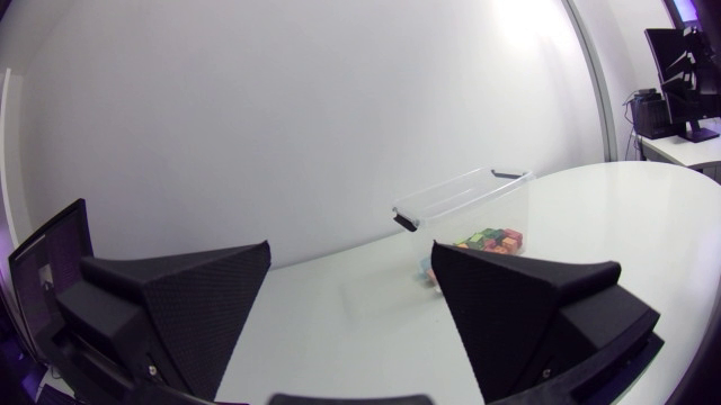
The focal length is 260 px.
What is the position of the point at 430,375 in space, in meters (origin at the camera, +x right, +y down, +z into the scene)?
(0.113, 0.268, 0.269)

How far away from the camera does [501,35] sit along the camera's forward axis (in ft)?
2.542

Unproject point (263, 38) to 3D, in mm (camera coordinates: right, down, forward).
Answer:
(-289, -482, 718)

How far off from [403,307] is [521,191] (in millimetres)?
327

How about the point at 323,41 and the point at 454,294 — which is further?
the point at 323,41

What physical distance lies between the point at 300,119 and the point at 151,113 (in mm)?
589

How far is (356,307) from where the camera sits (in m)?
0.498

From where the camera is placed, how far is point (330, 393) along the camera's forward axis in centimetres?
28.3

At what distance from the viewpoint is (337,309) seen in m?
0.507

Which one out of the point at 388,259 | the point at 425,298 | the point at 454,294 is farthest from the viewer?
the point at 388,259

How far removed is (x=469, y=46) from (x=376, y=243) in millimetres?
787

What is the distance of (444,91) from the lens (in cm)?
78.9

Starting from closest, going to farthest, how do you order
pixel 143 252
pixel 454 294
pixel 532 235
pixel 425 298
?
pixel 454 294 → pixel 425 298 → pixel 532 235 → pixel 143 252

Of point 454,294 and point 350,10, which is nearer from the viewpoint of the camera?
point 454,294

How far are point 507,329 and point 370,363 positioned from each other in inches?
14.54

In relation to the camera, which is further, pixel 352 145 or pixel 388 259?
pixel 352 145

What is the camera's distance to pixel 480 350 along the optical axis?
61 mm

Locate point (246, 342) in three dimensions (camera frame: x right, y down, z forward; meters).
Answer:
(-0.225, 0.346, 0.444)

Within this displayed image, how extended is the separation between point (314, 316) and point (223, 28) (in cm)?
93.4

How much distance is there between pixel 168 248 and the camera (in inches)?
30.90

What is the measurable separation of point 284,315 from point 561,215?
0.764 metres

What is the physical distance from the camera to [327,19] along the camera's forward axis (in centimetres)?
72.5

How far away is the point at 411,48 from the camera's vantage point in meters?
0.761
